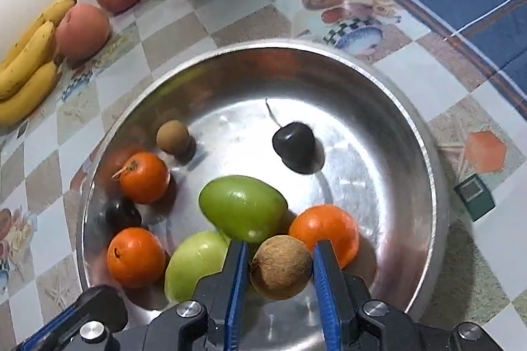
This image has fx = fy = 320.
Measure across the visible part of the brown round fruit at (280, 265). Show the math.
Physical span ≈ 2.6 cm
Opposite edges: (280, 235), (280, 300)
Span in pixels = 300 − 235 = 65 px
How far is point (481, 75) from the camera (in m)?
0.191
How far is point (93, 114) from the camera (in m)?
0.284
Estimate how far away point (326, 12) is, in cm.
25.1
